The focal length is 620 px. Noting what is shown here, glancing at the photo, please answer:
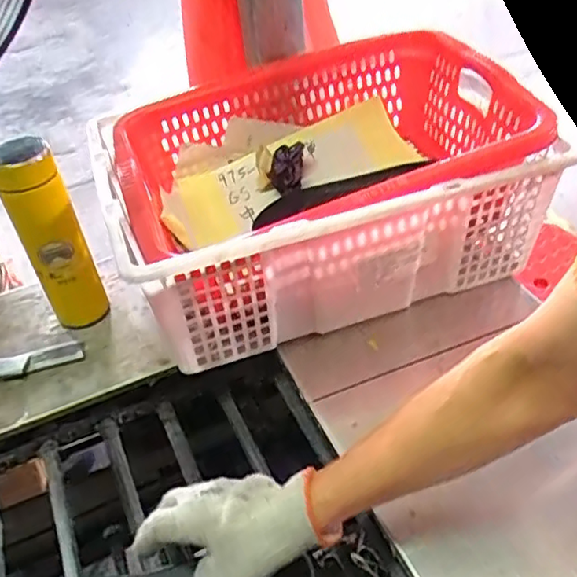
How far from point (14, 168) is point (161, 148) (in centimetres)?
22.9

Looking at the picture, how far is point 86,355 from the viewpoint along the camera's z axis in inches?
27.51

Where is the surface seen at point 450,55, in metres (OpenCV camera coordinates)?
(0.208, -0.298, 0.788)

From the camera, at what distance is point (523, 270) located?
0.723 metres

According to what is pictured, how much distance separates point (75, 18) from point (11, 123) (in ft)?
1.637

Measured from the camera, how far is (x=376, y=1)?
1054 mm

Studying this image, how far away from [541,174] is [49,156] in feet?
1.620

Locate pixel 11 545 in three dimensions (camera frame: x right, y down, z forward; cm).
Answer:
(-36.4, 33.8, 81.0)

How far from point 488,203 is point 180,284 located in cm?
32.3

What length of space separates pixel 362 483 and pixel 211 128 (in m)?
0.511

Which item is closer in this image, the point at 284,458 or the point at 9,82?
the point at 284,458

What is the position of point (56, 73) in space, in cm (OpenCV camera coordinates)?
(-95.0, -87.9, 251.9)

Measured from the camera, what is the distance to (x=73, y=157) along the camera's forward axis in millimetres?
2143

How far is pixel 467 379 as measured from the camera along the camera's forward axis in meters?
0.444

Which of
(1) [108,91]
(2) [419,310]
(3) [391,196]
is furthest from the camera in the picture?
(1) [108,91]

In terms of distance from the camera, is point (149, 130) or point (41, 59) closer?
point (149, 130)

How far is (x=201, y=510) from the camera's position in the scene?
1.563 feet

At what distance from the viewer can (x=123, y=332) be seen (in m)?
0.721

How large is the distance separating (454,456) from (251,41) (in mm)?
586

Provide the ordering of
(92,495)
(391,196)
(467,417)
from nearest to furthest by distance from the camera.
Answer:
(467,417)
(391,196)
(92,495)

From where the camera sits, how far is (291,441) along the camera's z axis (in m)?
0.910

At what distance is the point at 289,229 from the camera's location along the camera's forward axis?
567mm
